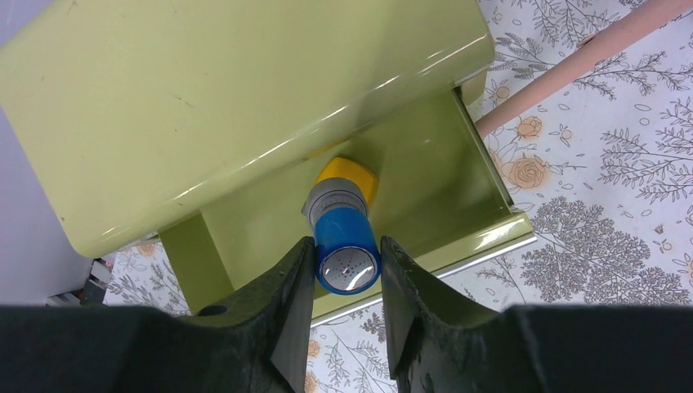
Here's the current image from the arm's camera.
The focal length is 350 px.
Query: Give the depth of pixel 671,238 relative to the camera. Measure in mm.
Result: About 276 mm.
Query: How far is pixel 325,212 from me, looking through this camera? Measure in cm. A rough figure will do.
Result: About 16 cm.
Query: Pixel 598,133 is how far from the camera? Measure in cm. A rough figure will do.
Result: About 29 cm.
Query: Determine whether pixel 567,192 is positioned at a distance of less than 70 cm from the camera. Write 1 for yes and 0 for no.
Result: 1
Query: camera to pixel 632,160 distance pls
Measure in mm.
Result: About 283 mm.
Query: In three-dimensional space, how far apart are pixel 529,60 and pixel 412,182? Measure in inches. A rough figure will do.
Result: About 6 in.
